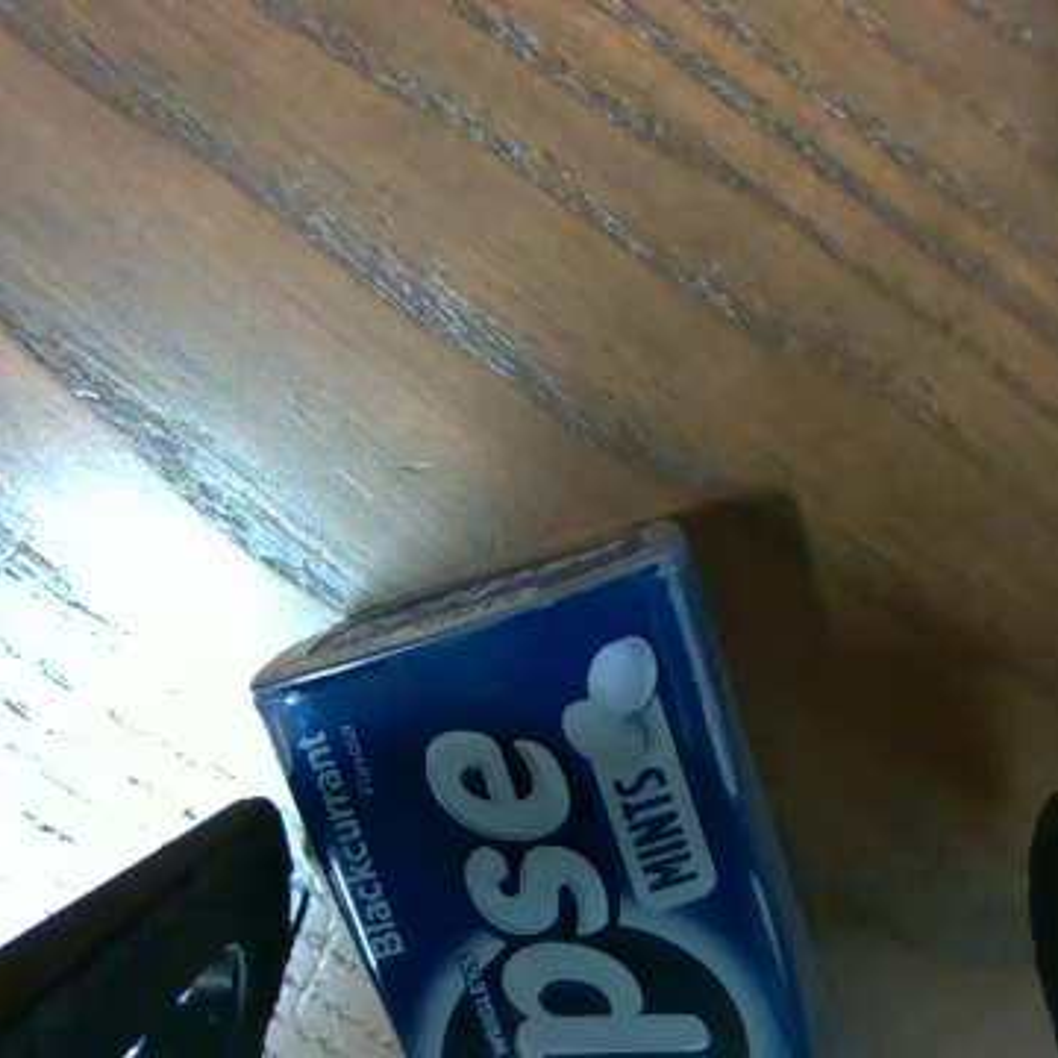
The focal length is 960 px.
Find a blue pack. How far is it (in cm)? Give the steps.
Position in the image: (501, 721)
Edge pixels: (346, 907), (754, 784)
Apparent size = √((754 - 346)² + (907 - 784)²) = 426 px
Physical size ≈ 3.7 cm
Depth = focal length · physical size / apparent size = 960 · 3.7 / 426 = 8.3 cm
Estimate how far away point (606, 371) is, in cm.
10.0
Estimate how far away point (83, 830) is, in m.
0.105
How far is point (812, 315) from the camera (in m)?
0.099
